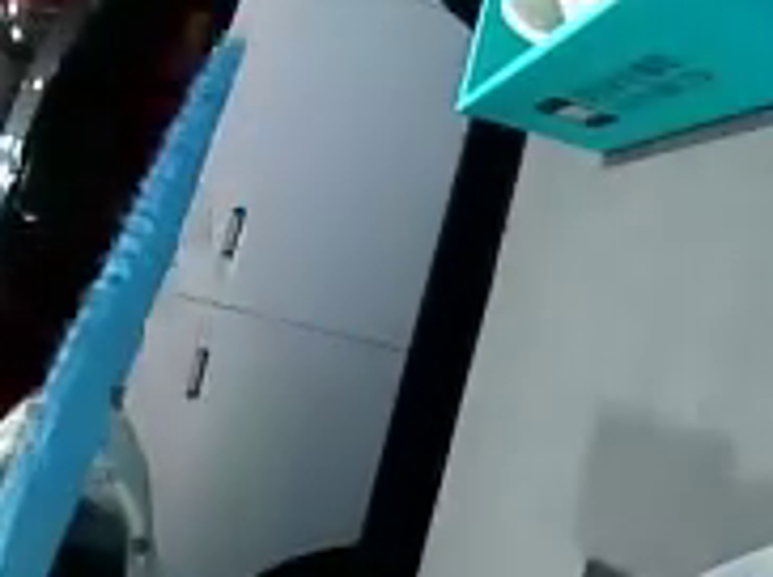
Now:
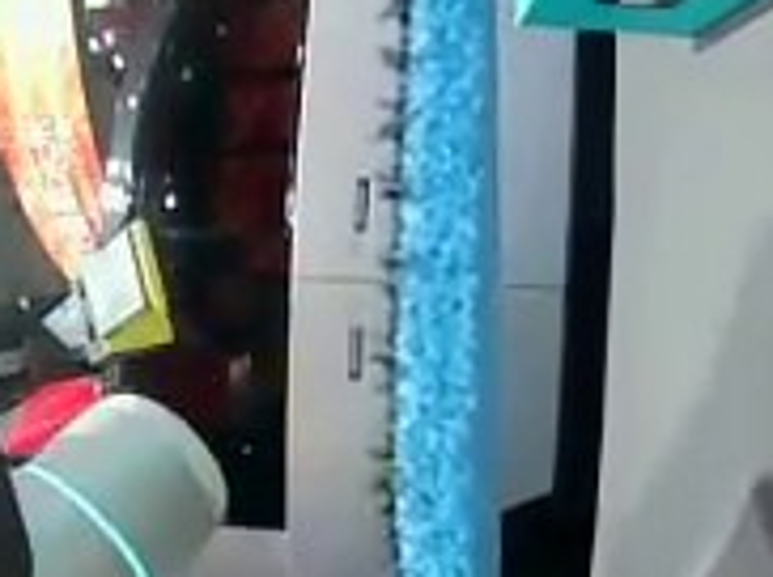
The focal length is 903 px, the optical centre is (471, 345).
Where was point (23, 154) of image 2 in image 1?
out of view
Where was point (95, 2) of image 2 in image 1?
out of view
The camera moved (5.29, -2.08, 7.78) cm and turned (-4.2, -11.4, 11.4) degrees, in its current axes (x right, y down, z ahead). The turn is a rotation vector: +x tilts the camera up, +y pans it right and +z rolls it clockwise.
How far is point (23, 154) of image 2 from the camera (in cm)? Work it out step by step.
Match in image 1: out of view, so can't triangulate
Depth: about 603.7 cm
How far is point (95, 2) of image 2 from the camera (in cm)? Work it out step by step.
Match in image 1: out of view, so can't triangulate
Depth: about 622.6 cm
